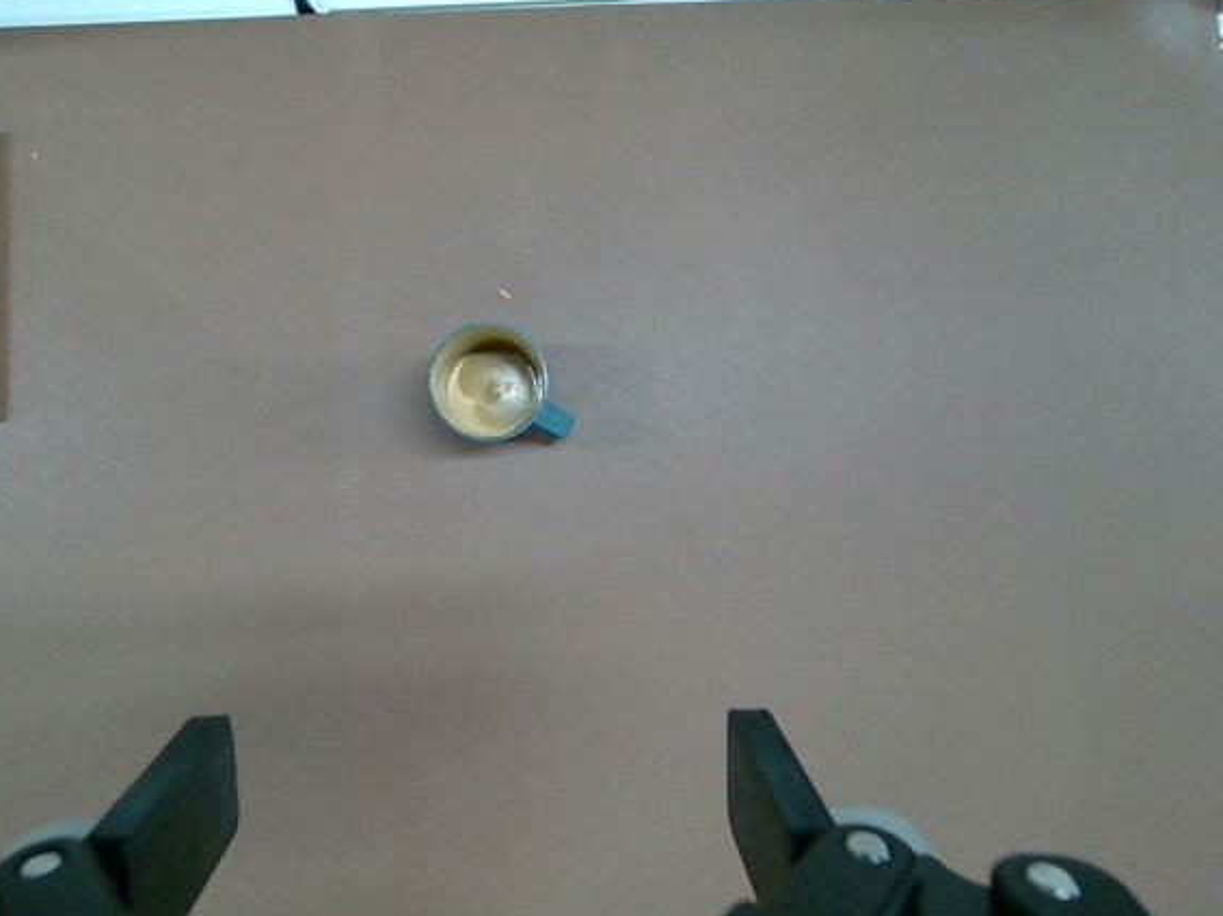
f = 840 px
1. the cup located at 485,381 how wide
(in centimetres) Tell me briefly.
The breadth of the cup located at 485,381 is about 8.9 centimetres.
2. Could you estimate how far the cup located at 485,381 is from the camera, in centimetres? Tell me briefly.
Measured from the camera, the cup located at 485,381 is 65.1 centimetres away.
